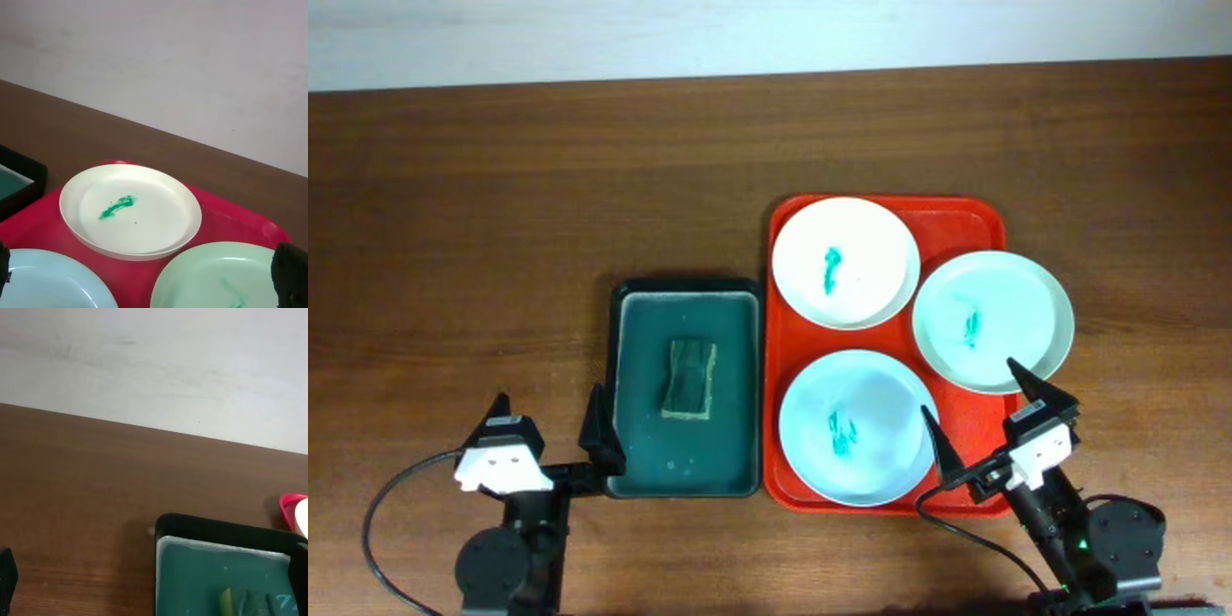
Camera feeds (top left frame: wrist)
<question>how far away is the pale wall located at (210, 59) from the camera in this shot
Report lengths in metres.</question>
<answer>It's about 0.581 metres away.</answer>
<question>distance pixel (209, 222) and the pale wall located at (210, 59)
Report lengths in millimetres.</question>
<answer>It's about 348 millimetres.</answer>
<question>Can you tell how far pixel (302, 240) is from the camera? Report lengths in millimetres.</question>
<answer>410 millimetres or so.</answer>
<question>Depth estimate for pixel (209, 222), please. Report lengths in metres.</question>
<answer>Its depth is about 0.400 metres.</answer>
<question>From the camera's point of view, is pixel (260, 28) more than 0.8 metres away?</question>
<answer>No</answer>
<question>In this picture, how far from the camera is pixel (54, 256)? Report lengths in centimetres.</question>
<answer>The depth is 27.8 centimetres.</answer>
